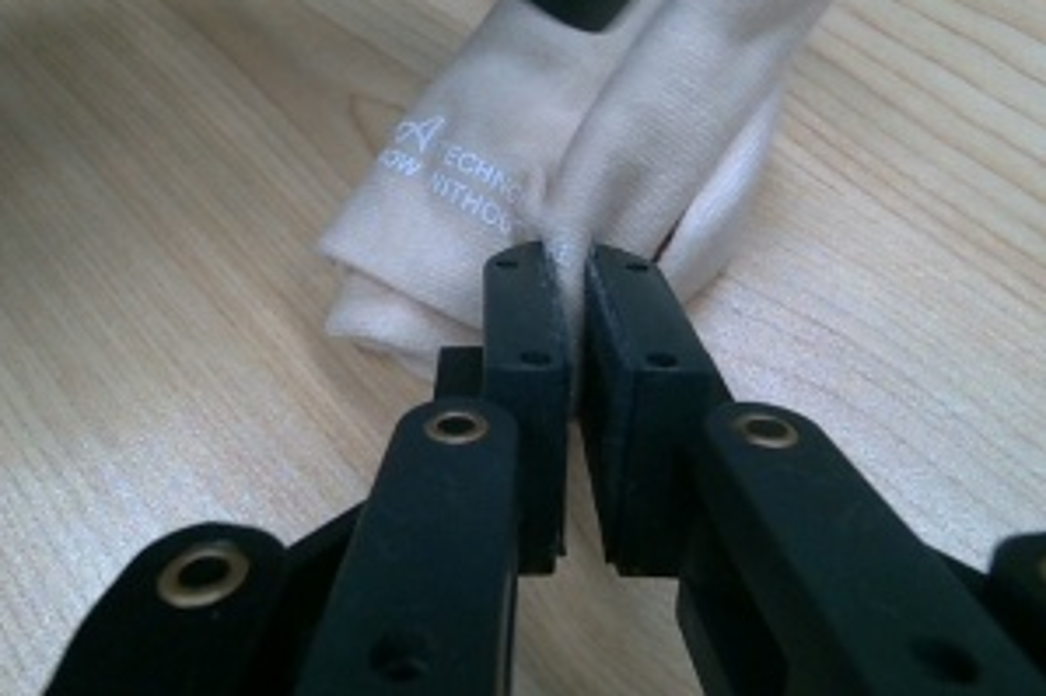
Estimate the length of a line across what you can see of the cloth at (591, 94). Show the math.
Real span ≈ 4.2 cm
Endpoints: (485, 22), (748, 201)
Span in pixels = √((748 − 485)² + (201 − 22)²) = 318 px
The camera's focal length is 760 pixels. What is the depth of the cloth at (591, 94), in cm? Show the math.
Distance from the camera = focal length × real span ÷ span in pixels = 760 × 4.2 ÷ 318 = 10.0 cm
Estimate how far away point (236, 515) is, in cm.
11.0
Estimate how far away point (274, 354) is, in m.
0.122
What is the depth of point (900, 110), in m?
0.137
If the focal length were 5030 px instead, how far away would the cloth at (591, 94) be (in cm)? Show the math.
Distance from the camera = focal length × real span ÷ span in pixels = 5030 × 4.2 ÷ 318 = 66.4 cm
